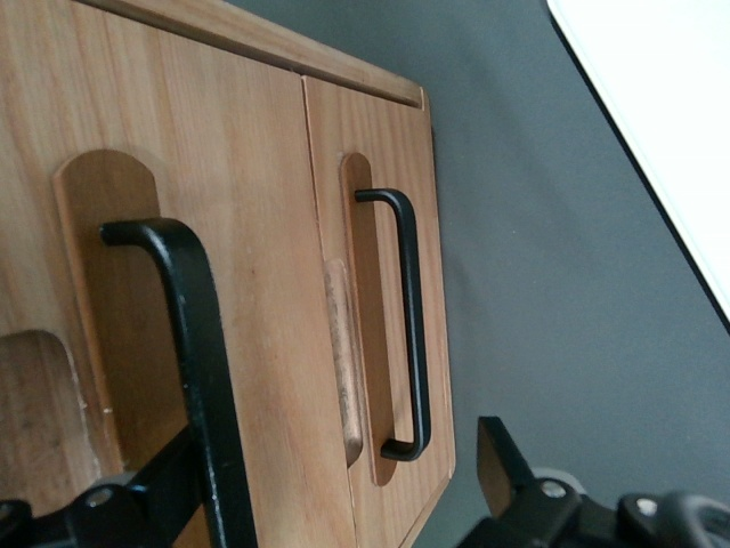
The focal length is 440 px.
Assess if the point at 590,126 is at a larger distance from the camera than the point at 30,349.
A: No
B: Yes
B

Assess if the point at 590,430 is at a larger distance from the camera than the point at 690,248.
A: Yes
B: No
A

Assess if the point at 64,301 is at a larger distance from the camera than the point at 430,193.
A: No
B: Yes
A

